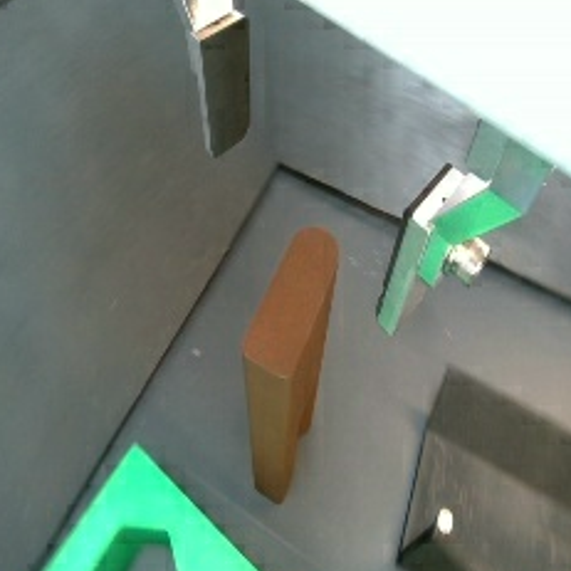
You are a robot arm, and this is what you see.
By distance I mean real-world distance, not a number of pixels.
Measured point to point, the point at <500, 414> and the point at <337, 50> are 29.4 cm apart.
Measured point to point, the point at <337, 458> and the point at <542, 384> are 18.1 cm apart.
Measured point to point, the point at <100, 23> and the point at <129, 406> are 22.5 cm apart.
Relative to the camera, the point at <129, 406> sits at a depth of 29.3 cm.
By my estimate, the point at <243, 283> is 36.1 cm from the camera.
